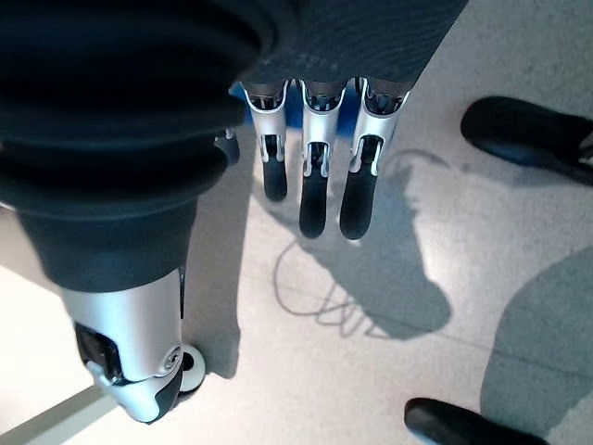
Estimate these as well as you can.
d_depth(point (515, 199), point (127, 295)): 0.332 meters
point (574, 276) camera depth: 0.439 meters
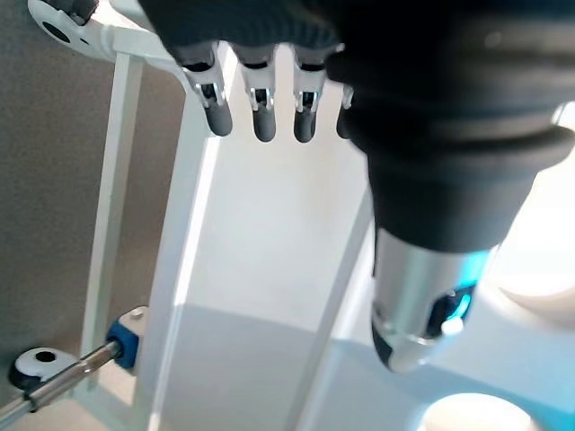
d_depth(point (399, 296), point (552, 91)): 0.028 meters
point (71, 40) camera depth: 0.379 meters
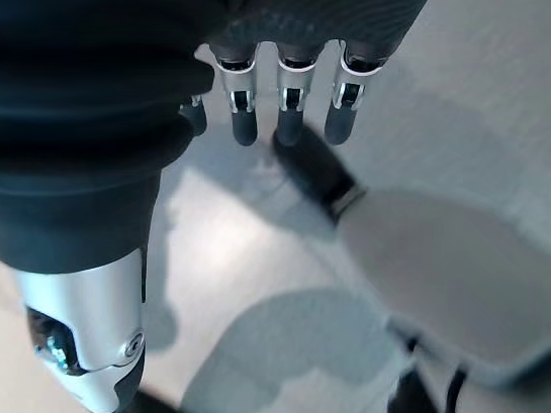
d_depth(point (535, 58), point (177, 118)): 0.475 meters
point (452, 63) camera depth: 0.537 meters
